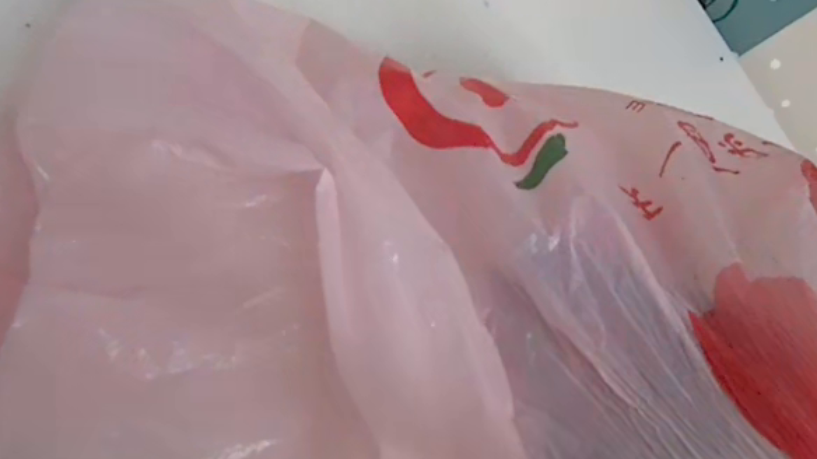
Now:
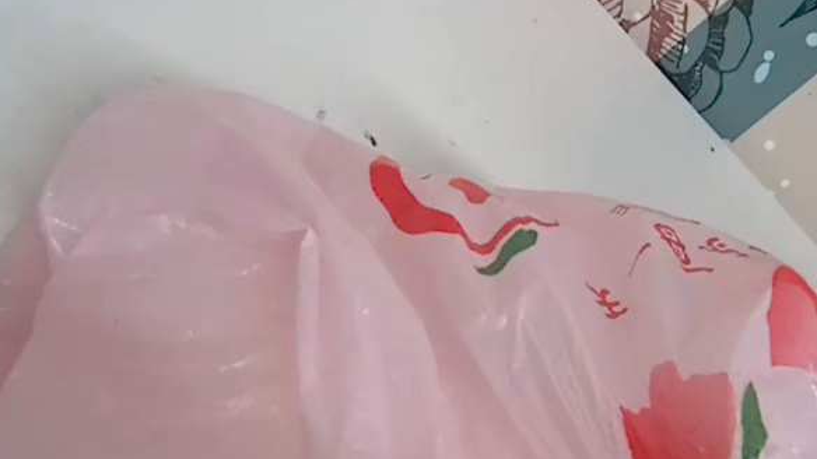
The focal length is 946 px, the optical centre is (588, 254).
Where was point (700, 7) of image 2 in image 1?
out of view
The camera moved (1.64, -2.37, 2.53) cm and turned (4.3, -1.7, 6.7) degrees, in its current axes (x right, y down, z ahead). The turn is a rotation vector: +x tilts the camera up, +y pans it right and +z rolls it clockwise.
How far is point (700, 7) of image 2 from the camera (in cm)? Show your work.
Match in image 1: out of view, so can't triangulate
Depth by eye: about 64.7 cm
